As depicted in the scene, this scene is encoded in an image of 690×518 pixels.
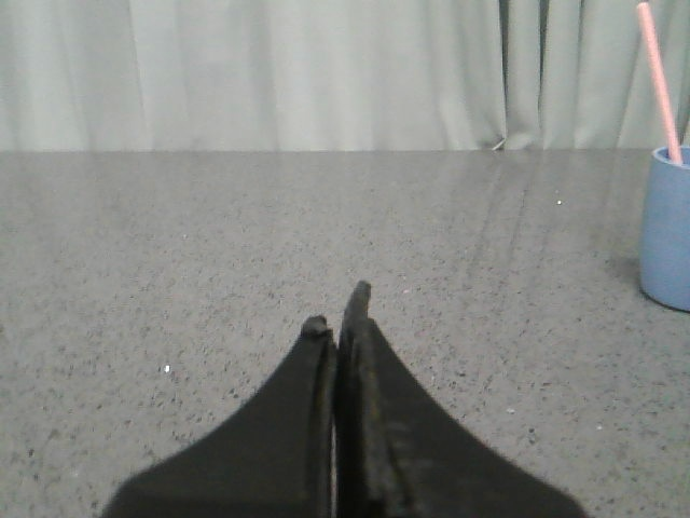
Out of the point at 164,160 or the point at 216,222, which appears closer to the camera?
the point at 216,222

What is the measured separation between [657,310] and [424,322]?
170mm

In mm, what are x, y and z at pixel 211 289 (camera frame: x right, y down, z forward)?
(-101, 41, 399)

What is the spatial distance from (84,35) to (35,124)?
0.15 metres

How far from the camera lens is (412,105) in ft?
2.53

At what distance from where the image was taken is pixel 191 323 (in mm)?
357

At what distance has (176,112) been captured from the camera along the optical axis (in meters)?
0.75

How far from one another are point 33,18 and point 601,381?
0.76m

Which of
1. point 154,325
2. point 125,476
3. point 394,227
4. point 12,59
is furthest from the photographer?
point 12,59

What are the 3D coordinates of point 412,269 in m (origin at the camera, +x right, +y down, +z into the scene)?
(0.055, 0.028, 0.435)

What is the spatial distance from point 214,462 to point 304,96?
72.9cm

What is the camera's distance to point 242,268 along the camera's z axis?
1.416 feet

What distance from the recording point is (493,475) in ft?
0.21

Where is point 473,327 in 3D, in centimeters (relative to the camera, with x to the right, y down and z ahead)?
(8.6, 6.2, 35.5)

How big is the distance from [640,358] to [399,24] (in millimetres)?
547

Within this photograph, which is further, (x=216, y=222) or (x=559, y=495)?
(x=216, y=222)

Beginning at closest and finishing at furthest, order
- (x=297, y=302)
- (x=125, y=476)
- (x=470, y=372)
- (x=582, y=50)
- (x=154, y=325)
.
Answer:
(x=125, y=476) < (x=470, y=372) < (x=154, y=325) < (x=297, y=302) < (x=582, y=50)

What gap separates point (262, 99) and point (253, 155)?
0.261 ft

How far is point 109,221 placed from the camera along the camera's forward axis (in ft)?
1.71

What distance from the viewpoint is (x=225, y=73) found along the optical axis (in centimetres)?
73.1

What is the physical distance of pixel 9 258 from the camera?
1.464 feet

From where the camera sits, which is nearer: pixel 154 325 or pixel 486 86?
pixel 154 325

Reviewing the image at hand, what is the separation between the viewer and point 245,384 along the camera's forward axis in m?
0.30
